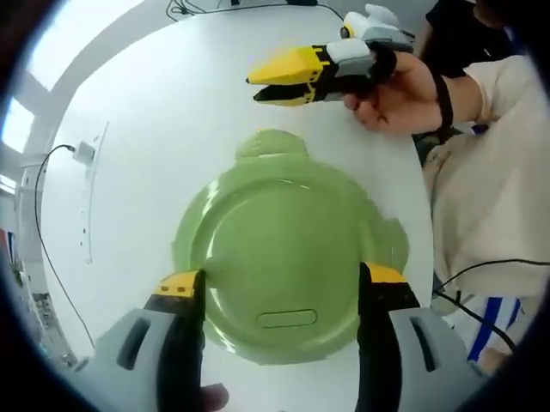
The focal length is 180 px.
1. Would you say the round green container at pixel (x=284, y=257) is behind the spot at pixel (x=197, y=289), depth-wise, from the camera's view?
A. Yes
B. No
A. Yes
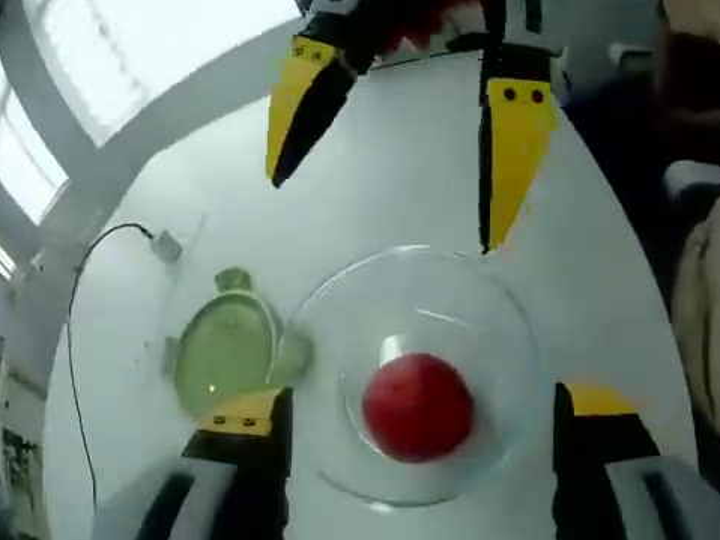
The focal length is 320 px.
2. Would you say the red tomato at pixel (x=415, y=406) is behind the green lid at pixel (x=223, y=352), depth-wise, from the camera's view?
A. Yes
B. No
B. No
